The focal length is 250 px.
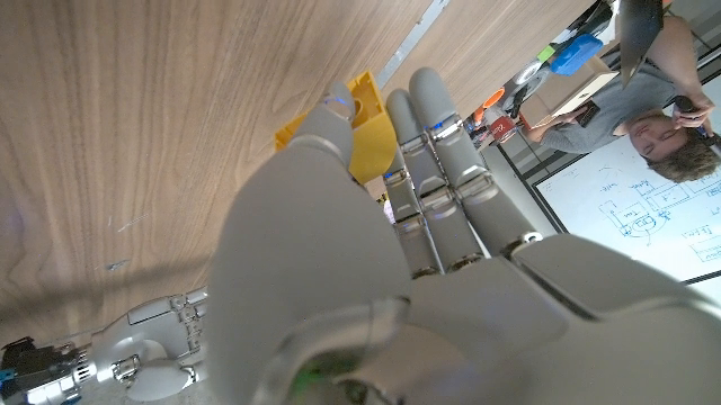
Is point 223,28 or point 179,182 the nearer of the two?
point 223,28

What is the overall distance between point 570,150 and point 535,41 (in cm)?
130.5

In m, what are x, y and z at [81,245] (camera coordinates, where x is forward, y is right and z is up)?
(0.277, -0.311, -0.032)

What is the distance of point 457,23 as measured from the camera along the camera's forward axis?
10.52 inches

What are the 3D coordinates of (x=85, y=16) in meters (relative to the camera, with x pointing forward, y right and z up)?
(0.136, -0.150, 0.099)

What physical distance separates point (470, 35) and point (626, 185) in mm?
1765

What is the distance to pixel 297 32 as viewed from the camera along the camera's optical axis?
7.70 inches

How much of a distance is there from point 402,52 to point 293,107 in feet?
0.419

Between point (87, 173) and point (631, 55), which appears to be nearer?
point (87, 173)

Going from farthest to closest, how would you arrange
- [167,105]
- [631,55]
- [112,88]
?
[631,55] > [167,105] > [112,88]

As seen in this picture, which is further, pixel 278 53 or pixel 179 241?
pixel 179 241

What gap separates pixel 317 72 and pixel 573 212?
6.272 feet

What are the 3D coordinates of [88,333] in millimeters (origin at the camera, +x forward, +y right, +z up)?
(484, -530, -212)

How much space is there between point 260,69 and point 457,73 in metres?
0.266

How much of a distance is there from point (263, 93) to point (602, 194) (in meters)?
1.957

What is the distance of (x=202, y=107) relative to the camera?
21.0 cm

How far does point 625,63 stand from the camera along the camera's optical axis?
54.8 cm

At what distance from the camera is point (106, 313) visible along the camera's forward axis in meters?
0.449

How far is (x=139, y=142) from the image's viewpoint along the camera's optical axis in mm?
209

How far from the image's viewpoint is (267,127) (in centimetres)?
26.3

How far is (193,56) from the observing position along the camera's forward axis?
0.576 ft

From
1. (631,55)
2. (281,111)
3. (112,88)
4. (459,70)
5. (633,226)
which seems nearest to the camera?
(112,88)

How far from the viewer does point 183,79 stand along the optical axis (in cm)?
18.5
